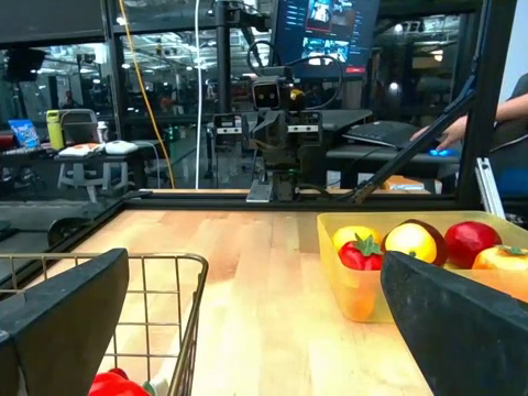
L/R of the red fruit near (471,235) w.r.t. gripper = right
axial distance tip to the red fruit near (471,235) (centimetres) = 27
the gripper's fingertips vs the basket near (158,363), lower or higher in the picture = higher
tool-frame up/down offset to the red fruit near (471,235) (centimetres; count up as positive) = -12
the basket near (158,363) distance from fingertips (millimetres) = 286
